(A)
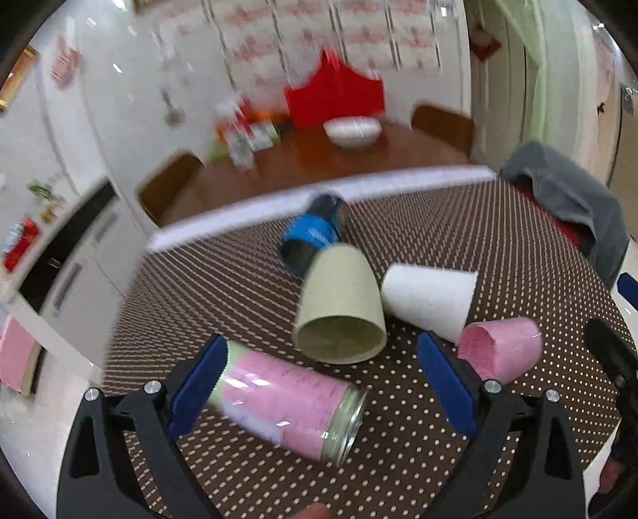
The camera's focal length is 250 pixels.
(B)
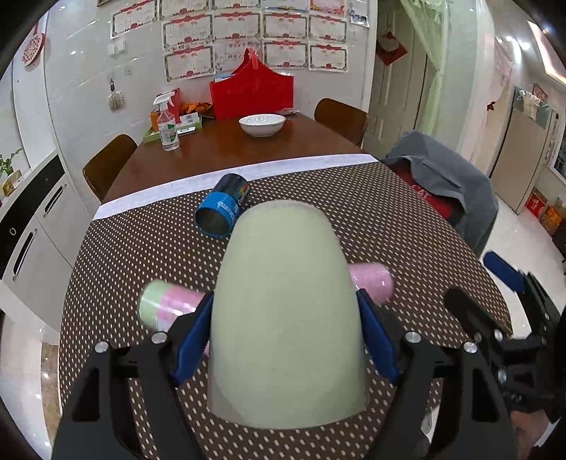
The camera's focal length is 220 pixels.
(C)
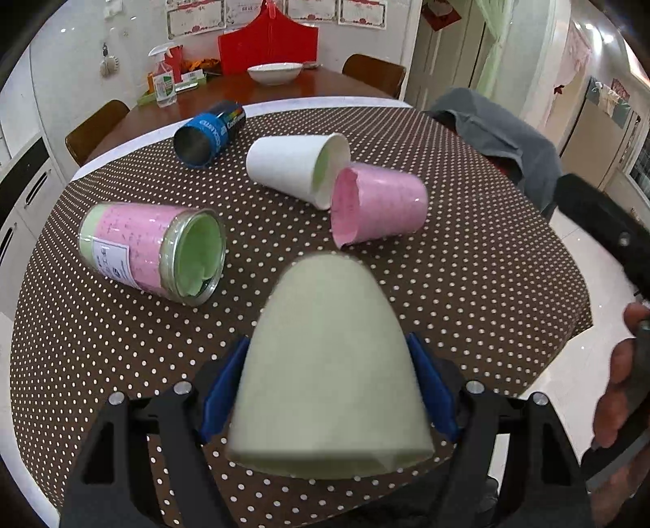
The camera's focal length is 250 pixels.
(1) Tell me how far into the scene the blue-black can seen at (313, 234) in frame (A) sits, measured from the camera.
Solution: 11.2 in
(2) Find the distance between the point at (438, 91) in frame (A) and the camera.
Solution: 38.8 in
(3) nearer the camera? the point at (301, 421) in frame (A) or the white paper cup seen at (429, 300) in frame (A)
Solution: the point at (301, 421) in frame (A)
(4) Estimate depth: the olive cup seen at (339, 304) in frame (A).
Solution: 7.4 in
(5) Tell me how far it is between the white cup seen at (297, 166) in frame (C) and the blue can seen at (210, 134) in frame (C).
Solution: 5.8 in
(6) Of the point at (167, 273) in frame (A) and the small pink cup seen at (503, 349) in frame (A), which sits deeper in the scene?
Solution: the point at (167, 273) in frame (A)
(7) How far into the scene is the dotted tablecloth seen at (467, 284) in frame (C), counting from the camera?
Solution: 7.6 in
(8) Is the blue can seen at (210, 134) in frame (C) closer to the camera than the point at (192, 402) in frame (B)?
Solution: no
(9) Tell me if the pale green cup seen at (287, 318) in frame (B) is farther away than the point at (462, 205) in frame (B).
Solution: no
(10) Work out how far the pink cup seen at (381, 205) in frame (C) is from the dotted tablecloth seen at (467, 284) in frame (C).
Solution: 4.1 in
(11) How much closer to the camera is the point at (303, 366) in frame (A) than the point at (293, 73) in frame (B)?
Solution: 31.3 in
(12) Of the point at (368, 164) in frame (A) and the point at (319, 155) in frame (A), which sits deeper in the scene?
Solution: the point at (319, 155) in frame (A)
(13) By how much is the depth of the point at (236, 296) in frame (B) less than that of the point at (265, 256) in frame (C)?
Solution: 4.4 in
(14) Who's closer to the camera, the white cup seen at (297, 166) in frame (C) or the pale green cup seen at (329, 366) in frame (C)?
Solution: the pale green cup
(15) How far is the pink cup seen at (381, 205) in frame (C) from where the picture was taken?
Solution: 6.9 in
